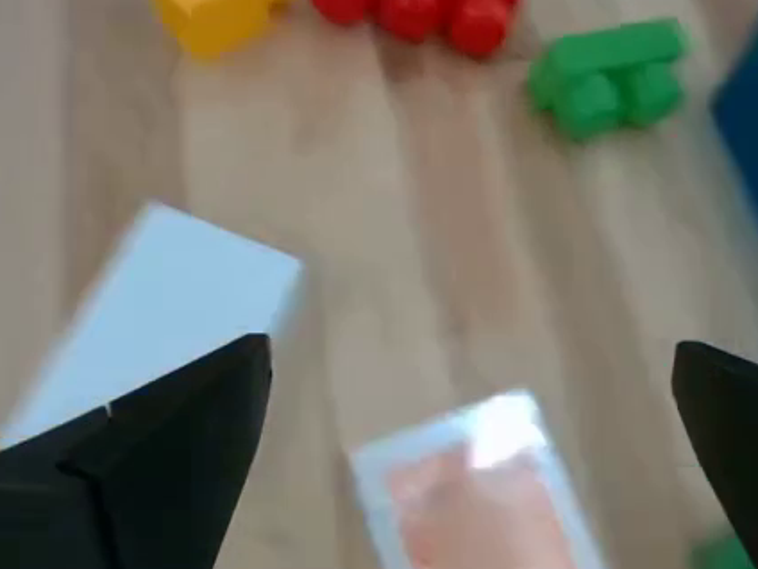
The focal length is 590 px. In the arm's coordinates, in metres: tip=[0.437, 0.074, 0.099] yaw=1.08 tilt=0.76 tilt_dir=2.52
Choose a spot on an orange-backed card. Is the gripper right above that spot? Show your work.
Orange-backed card: pixel (469, 501)
Spot straight below the gripper: (418, 424)
Gap right in the image ≈ 0.017 m
Gap up in the image ≈ -0.024 m
Image right, in the arm's axes = (cos(yaw), sin(yaw)) = (cos(1.08), sin(1.08)) = (0.471, 0.882)
Image up, in the arm's axes = (-sin(yaw), cos(yaw)) = (-0.882, 0.471)
Move = gap right × image right + gap up × image up = 0.017 × (0.471, 0.882) + (-0.024) × (-0.882, 0.471) = (0.029, 0.004) m
New position = tip + move = (0.437, 0.074) + (0.029, 0.004) = (0.466, 0.078) m
Length of the move = √(0.029² + 0.004²) = 0.029 m
Lined up (within 0.02 m)? 0.029 ≥ 0.02, so no
